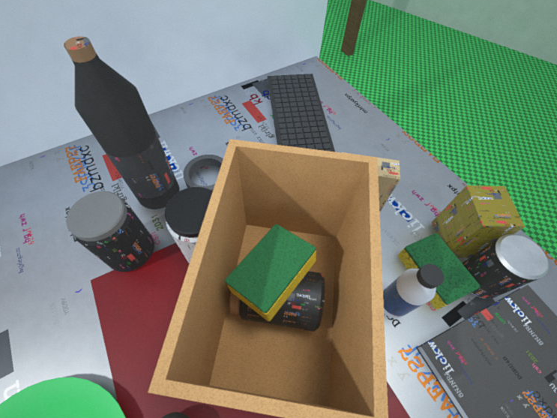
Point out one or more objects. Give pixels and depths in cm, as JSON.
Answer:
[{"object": "jar", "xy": [110, 230], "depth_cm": 42.0}, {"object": "bottle", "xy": [121, 125], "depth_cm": 41.9}, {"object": "can", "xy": [506, 266], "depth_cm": 43.6}, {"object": "sponge", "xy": [271, 271], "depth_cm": 39.0}]

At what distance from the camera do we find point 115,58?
61.6cm

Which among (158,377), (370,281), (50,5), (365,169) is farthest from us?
(50,5)

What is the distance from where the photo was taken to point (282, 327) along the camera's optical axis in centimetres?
47.7

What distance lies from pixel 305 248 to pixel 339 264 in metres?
0.118

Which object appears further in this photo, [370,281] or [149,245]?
[149,245]

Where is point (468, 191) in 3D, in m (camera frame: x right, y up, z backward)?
(0.314, 0.028, -0.488)

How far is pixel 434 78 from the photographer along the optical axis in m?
1.935

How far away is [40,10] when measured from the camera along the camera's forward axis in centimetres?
49.9

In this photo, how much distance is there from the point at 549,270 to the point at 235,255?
0.581m

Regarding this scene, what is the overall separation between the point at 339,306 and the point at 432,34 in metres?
2.535

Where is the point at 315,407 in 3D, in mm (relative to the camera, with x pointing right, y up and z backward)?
(30, -165, -240)

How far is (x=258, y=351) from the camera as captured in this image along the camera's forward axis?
0.457 m

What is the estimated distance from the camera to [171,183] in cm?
57.6

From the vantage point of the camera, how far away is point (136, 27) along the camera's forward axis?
1.952 feet

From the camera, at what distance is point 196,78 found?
29.38 inches

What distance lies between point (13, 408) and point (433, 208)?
78.0cm

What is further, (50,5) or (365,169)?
(50,5)
